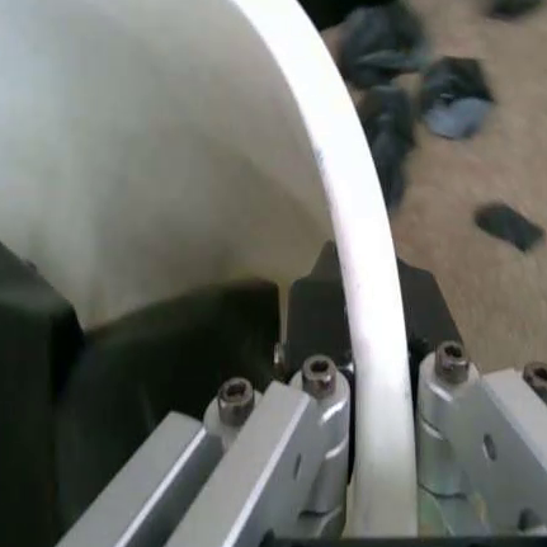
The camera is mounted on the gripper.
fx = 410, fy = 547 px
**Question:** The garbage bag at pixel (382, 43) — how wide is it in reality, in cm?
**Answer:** 8.2 cm

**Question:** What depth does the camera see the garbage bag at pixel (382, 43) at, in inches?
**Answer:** 15.9 in

